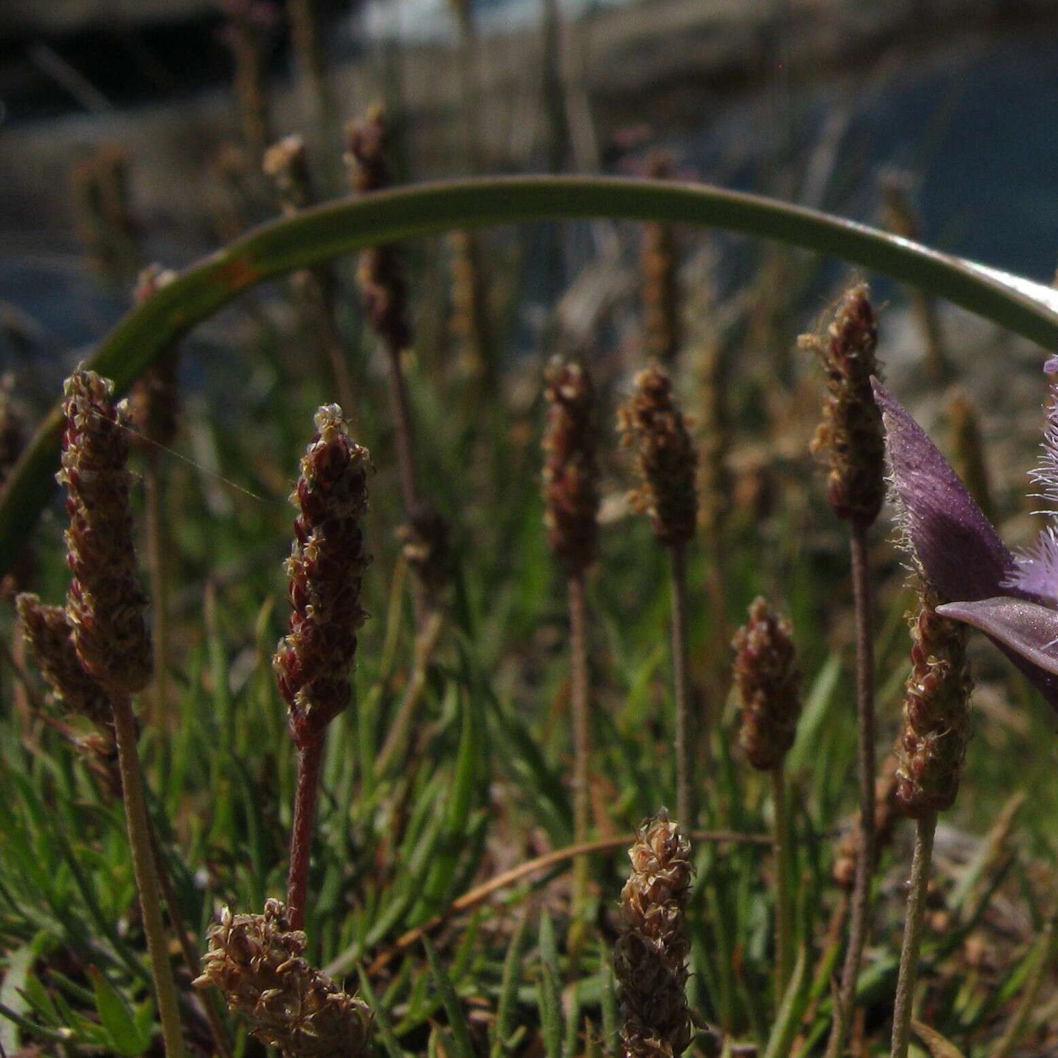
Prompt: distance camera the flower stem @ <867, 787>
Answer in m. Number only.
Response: 0.197

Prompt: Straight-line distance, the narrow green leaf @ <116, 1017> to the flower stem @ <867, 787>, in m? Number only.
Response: 0.070

